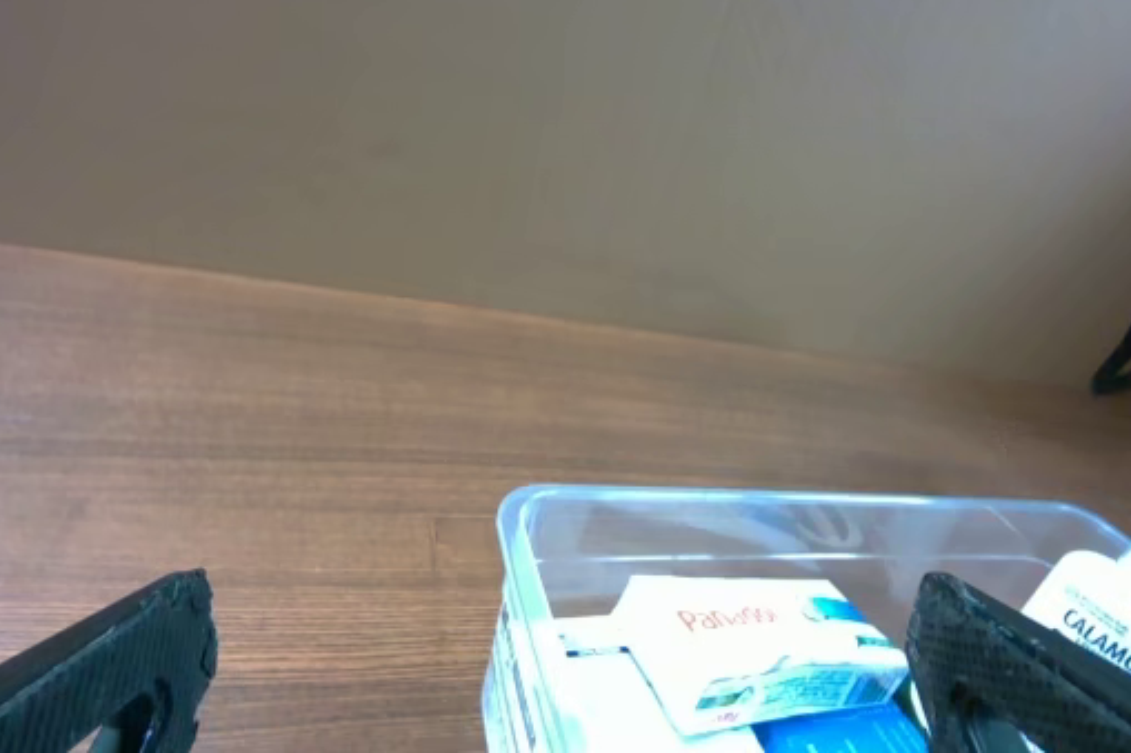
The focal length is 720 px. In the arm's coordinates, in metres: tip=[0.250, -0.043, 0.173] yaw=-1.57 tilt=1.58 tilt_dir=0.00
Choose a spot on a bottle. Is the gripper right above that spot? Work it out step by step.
Bottle: at (1121, 605)
Where the gripper would land: below the image
Error right in the image ≈ 0.259 m
Error up in the image ≈ 0.150 m
Image right, in the arm's axes = (cos(yaw), sin(yaw)) = (cos(-1.57), sin(-1.57)) = (0.001, -1.000)
Image up, in the arm's axes = (-sin(yaw), cos(yaw)) = (1.000, 0.001)
Move = error right × image right + error up × image up = 0.259 × (0.001, -1.000) + 0.150 × (1.000, 0.001) = (0.150, -0.259) m
Goal = tip + move = (0.250, -0.043) + (0.150, -0.259) = (0.400, -0.302) m
Distance to move = √(0.150² + (-0.259)²) = 0.299 m
Lined up (within 0.02 m)? 0.299 ≥ 0.02, so no
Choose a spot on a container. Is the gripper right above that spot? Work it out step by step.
Container: at (587, 534)
Where the gripper would land: below the image
Error right in the image ≈ 0.037 m
Error up in the image ≈ 0.151 m
Image right, in the arm's axes = (cos(yaw), sin(yaw)) = (cos(-1.57), sin(-1.57)) = (0.001, -1.000)
Image up, in the arm's axes = (-sin(yaw), cos(yaw)) = (1.000, 0.001)
Move = error right × image right + error up × image up = 0.037 × (0.001, -1.000) + 0.151 × (1.000, 0.001) = (0.151, -0.037) m
Goal = tip + move = (0.250, -0.043) + (0.151, -0.037) = (0.401, -0.080) m
Distance to move = √(0.151² + (-0.037)²) = 0.155 m
Lined up (within 0.02 m)? 0.155 ≥ 0.02, so no
